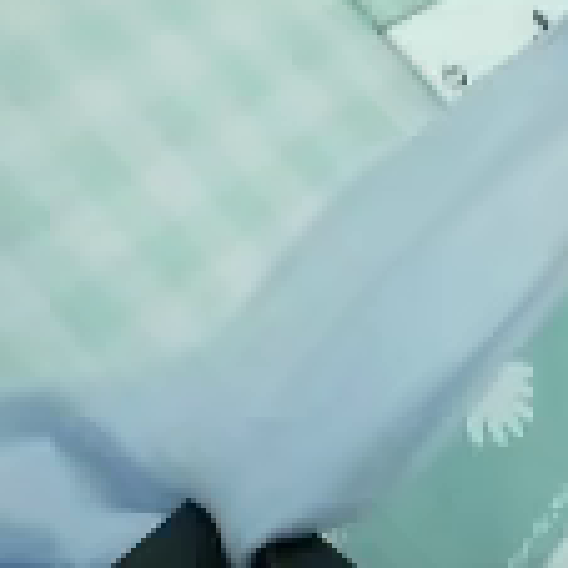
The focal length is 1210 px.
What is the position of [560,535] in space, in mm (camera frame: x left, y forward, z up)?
(-191, 830, -174)

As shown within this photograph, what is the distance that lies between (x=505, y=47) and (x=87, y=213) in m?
0.463

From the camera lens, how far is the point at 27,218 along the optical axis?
730mm

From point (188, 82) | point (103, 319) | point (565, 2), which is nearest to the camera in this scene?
point (103, 319)

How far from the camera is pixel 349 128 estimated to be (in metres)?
0.917

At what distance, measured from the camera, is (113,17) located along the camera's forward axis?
85.1 centimetres

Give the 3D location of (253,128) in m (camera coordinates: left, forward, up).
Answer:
(0.022, 0.868, 0.111)

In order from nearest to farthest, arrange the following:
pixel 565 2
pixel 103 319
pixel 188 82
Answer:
pixel 103 319, pixel 188 82, pixel 565 2

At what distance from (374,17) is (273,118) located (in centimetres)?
17.0

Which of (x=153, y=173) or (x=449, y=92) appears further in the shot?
(x=449, y=92)

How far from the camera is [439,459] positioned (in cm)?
80.8

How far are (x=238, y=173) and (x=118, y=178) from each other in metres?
0.095

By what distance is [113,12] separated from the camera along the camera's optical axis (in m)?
0.853

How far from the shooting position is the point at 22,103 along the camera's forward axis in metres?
0.773

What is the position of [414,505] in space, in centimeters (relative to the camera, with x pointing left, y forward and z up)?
(-8.5, 77.8, -14.3)

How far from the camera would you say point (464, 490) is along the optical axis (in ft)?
2.644

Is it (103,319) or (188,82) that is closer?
(103,319)

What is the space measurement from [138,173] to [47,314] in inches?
5.27

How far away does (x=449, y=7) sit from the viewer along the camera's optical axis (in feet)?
3.436

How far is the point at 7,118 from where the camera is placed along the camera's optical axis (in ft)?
2.495

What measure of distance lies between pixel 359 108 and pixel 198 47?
13.6cm

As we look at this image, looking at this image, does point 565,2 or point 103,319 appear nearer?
point 103,319

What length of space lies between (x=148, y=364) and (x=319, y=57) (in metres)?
0.329
